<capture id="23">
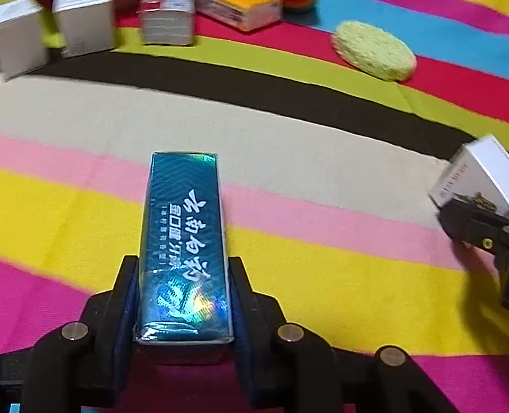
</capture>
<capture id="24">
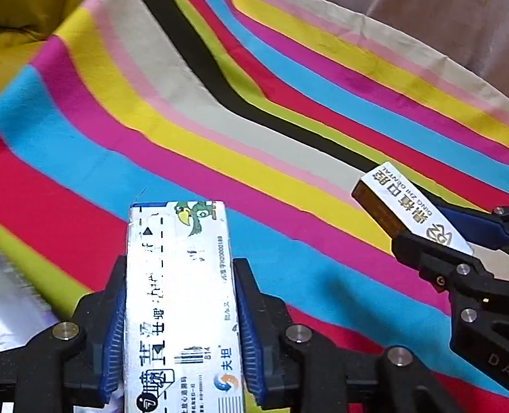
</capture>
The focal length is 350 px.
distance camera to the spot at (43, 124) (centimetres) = 24.2
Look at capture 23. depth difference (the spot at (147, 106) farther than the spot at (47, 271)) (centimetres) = 5.9
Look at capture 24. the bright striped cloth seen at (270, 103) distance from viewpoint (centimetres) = 42.9
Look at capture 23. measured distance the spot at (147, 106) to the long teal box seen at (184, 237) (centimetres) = 8.7
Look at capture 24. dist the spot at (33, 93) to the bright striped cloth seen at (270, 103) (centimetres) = 28.7
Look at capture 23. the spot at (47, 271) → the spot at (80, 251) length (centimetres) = 1.4
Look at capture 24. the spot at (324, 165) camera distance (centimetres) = 35.3
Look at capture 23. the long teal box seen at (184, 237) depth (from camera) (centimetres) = 11.0
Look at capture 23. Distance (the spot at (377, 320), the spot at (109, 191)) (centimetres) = 11.7
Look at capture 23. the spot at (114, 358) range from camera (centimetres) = 7.0
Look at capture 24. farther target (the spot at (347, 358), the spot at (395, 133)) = spot at (395, 133)
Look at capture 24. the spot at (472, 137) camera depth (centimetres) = 48.5
